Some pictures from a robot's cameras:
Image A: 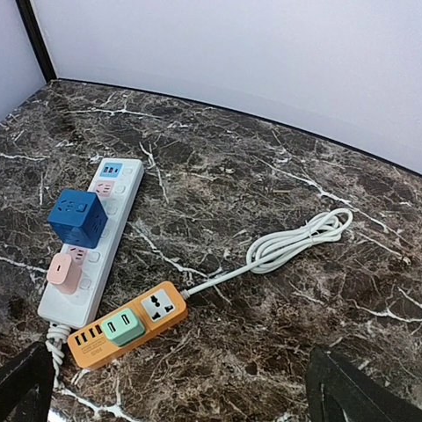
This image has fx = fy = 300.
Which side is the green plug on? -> Left.
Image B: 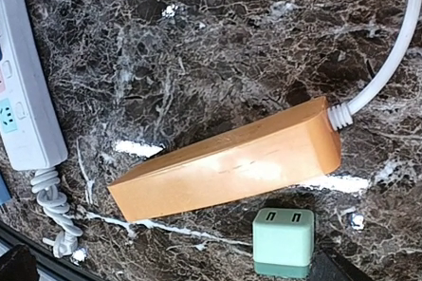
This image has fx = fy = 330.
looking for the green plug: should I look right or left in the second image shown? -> Right.
